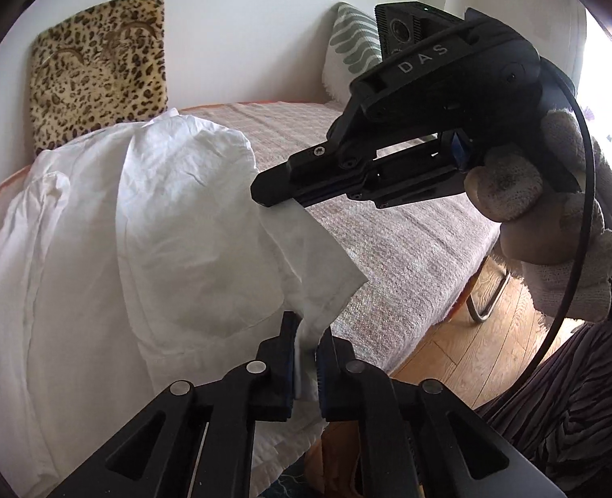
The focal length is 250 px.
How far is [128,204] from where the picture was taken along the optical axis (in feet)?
0.57

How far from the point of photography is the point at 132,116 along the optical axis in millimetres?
381

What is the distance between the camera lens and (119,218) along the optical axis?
0.16 meters

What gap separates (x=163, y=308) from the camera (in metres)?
0.12

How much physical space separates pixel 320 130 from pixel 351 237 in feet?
0.94

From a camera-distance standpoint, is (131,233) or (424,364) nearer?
(131,233)

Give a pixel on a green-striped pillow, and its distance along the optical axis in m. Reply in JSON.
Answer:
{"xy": [351, 47], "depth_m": 0.566}

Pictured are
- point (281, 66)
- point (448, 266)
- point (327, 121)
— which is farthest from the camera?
point (281, 66)

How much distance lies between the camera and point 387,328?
0.500 ft

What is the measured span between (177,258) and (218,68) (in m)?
0.62

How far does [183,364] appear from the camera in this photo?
0.10 meters

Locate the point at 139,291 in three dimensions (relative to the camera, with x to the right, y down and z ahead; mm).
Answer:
(-102, 25, 128)

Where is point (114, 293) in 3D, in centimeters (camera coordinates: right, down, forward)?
(-12.3, 2.8, 12.4)

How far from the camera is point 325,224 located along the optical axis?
21.4cm

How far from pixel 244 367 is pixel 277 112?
20.22 inches

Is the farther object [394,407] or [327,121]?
[327,121]

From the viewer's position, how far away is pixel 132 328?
110mm

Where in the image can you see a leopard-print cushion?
(97,68)

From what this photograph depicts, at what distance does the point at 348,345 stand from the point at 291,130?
14.96 inches

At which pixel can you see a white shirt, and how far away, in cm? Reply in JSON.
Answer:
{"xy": [157, 237], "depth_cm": 16.1}
